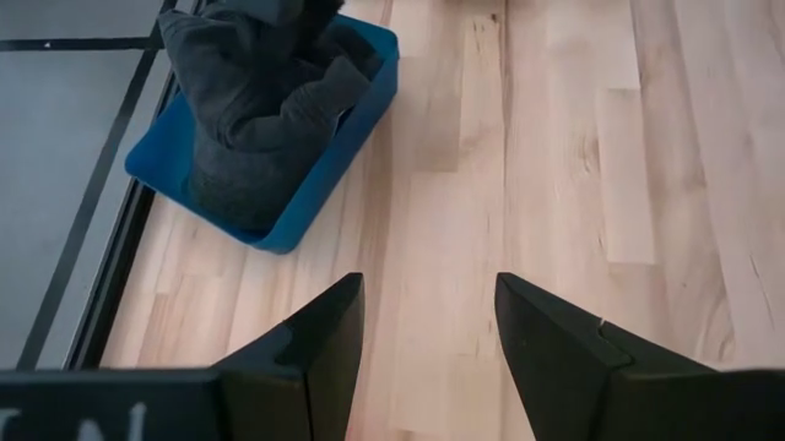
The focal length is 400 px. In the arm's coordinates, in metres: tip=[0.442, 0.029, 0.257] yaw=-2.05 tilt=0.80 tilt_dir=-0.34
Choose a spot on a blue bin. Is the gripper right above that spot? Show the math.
Blue bin: at (160, 158)
Where the gripper would land: (454, 372)
Offset right in the image ≈ -0.300 m
Offset up in the image ≈ 0.219 m
Image right, in the arm's axes = (cos(yaw), sin(yaw)) = (cos(-2.05), sin(-2.05)) = (-0.461, -0.887)
Image up, in the arm's axes = (-sin(yaw), cos(yaw)) = (0.887, -0.461)
Move = offset right · image right + offset up · image up = -0.300 · (-0.461, -0.887) + 0.219 · (0.887, -0.461) = (0.333, 0.165) m
Goal = tip + move = (0.442, 0.029) + (0.333, 0.165) = (0.775, 0.194) m
Distance to move = √(0.333² + 0.165²) = 0.372 m
Lined up (within 0.02 m)? 0.372 ≥ 0.02, so no
